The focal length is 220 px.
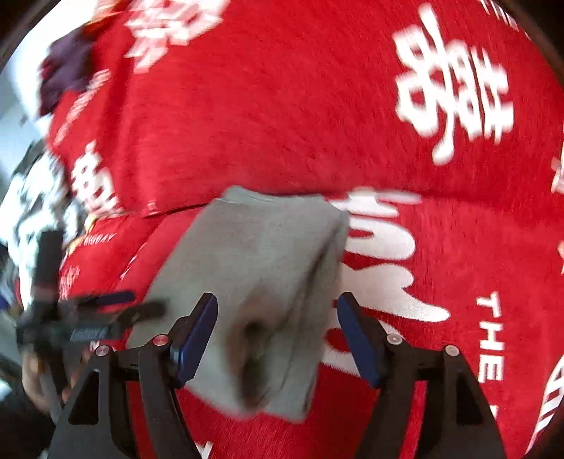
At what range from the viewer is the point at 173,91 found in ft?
0.83

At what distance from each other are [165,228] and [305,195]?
0.31 meters

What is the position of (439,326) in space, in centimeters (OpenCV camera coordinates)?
(15.3, 8.1, 15.1)

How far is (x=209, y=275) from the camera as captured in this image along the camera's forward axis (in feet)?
0.74

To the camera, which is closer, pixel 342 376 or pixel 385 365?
pixel 385 365

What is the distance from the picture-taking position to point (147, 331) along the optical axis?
19.6 centimetres

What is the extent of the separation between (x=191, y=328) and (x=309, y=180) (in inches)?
9.99

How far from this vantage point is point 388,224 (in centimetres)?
25.7

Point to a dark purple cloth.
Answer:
[67, 66]

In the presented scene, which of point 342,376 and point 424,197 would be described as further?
point 424,197

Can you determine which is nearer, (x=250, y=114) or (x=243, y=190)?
(x=250, y=114)

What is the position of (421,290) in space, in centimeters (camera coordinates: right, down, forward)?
(14.8, 5.2, 18.3)

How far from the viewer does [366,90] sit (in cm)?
18.5

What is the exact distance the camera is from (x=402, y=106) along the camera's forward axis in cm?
17.9

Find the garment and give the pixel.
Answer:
[264,254]

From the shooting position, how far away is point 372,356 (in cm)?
6.7

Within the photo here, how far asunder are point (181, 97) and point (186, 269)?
0.26 metres

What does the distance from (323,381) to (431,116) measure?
29.5cm

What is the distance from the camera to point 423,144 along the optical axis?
196 millimetres
